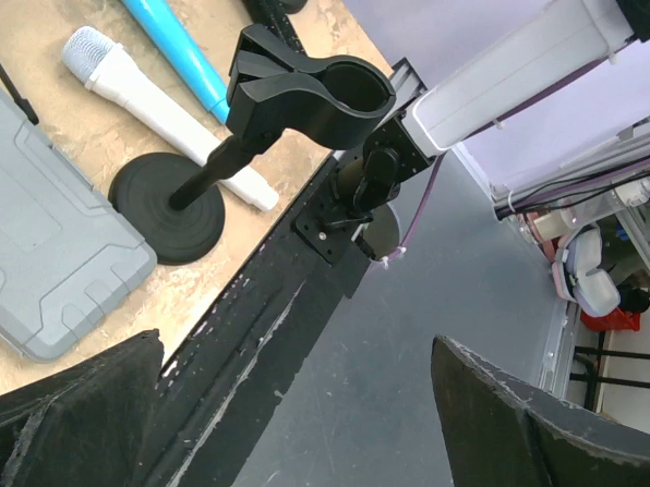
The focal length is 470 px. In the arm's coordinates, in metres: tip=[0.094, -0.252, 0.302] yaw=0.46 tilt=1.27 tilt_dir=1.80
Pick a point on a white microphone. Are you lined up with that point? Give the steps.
White microphone: at (98, 60)
Where the gripper would land, going straight down: (92, 397)
Error right in the picture ≈ -0.049 m
Error up in the picture ≈ 0.270 m
Picture right, in the arm's axes = (cos(yaw), sin(yaw)) = (cos(0.46), sin(0.46)) = (0.896, 0.444)
Picture up, in the arm's axes = (-sin(yaw), cos(yaw)) = (-0.444, 0.896)
Move = error right × picture right + error up × picture up = -0.049 × (0.896, 0.444) + 0.270 × (-0.444, 0.896) = (-0.164, 0.220) m
Goal = tip + move = (0.094, -0.252) + (-0.164, 0.220) = (-0.070, -0.032) m
Distance to move = √((-0.164)² + 0.220²) = 0.274 m
Lined up (within 0.02 m)? 0.274 ≥ 0.02, so no
